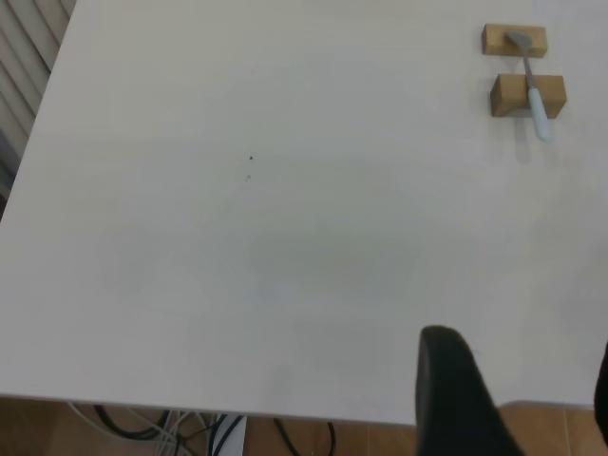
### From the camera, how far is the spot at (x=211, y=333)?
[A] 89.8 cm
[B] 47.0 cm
[B]

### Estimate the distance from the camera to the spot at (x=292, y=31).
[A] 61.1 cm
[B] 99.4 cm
[A]

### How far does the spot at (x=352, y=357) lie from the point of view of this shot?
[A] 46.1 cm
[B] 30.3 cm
[A]

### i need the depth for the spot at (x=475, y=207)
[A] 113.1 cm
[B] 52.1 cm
[B]

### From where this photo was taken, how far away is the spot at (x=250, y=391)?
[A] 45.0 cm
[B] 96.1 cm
[A]

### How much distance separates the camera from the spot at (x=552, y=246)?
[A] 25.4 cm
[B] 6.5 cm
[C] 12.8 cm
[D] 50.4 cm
[D]

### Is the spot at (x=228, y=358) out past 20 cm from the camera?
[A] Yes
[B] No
[A]

